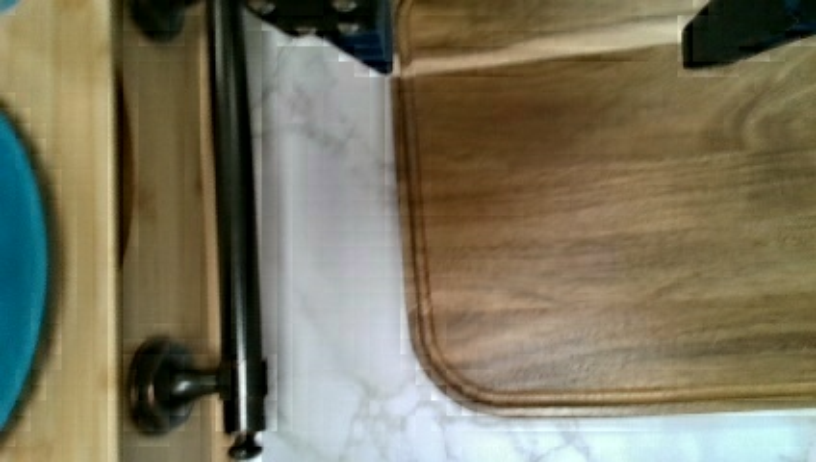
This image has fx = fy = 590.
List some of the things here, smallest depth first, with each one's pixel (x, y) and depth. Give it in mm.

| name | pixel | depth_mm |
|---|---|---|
| blue plate | [24, 241] | 262 |
| brown wooden cutting board | [595, 224] | 360 |

